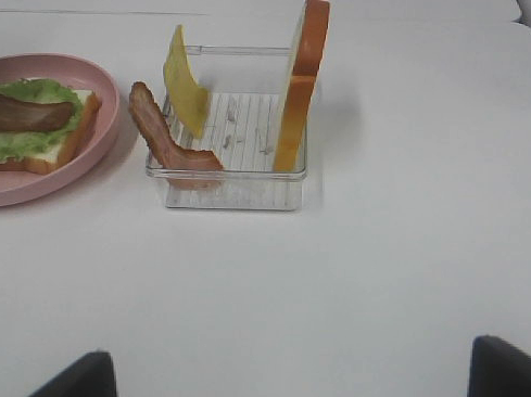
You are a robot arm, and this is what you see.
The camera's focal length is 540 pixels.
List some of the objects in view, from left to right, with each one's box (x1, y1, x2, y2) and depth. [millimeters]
1. bacon strip: [129, 81, 223, 170]; 439 mm
2. clear plastic basket: [146, 46, 307, 210]; 580 mm
3. yellow cheese slice: [163, 25, 210, 139]; 535 mm
4. bread slice: [271, 0, 330, 171]; 417 mm

